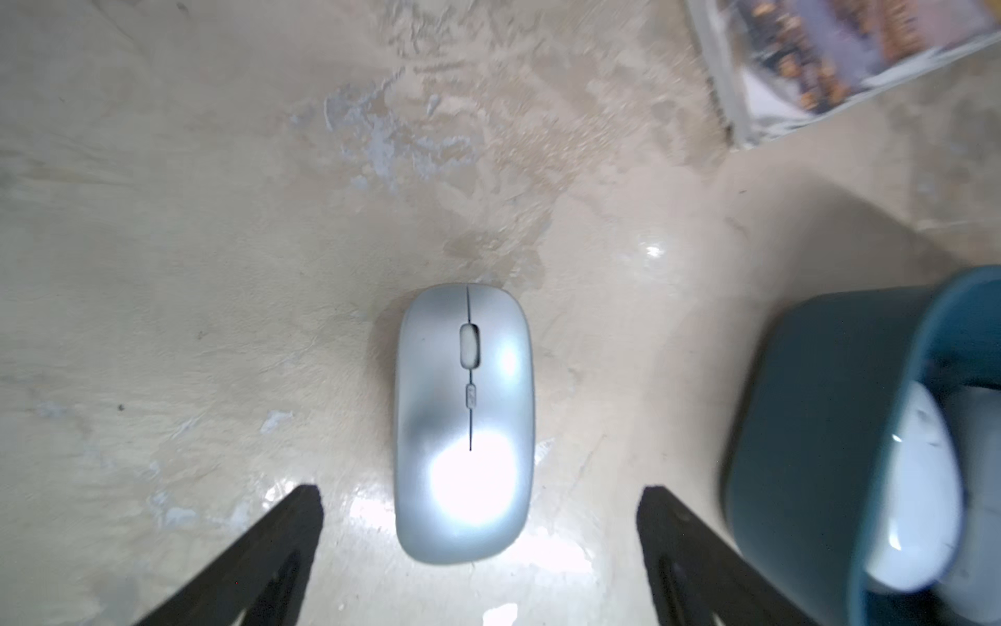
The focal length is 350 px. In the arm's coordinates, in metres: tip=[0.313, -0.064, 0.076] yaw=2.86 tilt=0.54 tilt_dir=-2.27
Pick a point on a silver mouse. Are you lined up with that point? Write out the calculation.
Silver mouse: at (464, 423)
Going straight down, the gripper lands at: (462, 451)
Gap right in the image ~ 0.001 m
Gap up in the image ~ 0.010 m
Image right, in the arm's axes = (cos(yaw), sin(yaw)) = (cos(2.86), sin(2.86)) = (-0.961, 0.278)
Image up, in the arm's axes = (-sin(yaw), cos(yaw)) = (-0.278, -0.961)
Move = gap right * image right + gap up * image up = 0.001 * (-0.961, 0.278) + 0.010 * (-0.278, -0.961) = (-0.004, -0.009) m
Target = tip + move = (0.313, -0.064) + (-0.004, -0.009) = (0.309, -0.073) m
Length of the move = sqrt((-0.004)**2 + (-0.009)**2) = 0.010 m
Lined up (within 0.02 m)? 0.010 < 0.02, so yes
